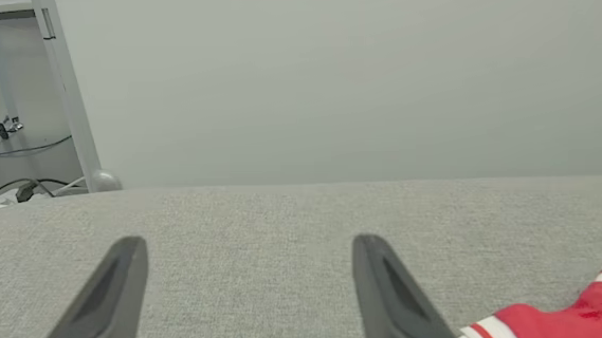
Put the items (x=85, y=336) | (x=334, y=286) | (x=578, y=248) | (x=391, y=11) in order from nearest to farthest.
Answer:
1. (x=85, y=336)
2. (x=334, y=286)
3. (x=578, y=248)
4. (x=391, y=11)

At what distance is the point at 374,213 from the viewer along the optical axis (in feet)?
1.131

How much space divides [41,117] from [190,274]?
1.476 metres

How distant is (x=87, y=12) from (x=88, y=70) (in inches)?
2.70

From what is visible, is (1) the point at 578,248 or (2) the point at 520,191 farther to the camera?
(2) the point at 520,191

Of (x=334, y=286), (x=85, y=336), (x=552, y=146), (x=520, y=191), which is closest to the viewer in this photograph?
(x=85, y=336)

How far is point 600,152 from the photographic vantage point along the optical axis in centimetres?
61.8

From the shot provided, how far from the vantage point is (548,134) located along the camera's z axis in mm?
611

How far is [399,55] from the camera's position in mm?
575

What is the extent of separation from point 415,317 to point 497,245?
242 mm

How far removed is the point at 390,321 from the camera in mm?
84

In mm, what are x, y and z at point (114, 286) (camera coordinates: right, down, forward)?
(-31, 20, 82)

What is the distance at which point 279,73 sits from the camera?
59.0cm

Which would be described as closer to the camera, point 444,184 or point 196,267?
point 196,267

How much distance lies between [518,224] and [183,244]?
20.6 cm

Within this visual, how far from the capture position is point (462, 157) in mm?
630

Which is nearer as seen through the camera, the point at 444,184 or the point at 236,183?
the point at 444,184

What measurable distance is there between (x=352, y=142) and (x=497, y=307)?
0.383 metres

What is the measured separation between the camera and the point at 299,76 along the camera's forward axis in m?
0.592

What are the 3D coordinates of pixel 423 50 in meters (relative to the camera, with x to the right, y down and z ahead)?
(0.125, -0.122, 0.571)

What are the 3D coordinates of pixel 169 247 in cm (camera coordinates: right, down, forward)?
(-8.3, 5.0, 31.7)

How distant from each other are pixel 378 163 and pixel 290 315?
40.1cm

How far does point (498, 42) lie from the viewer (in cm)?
56.4
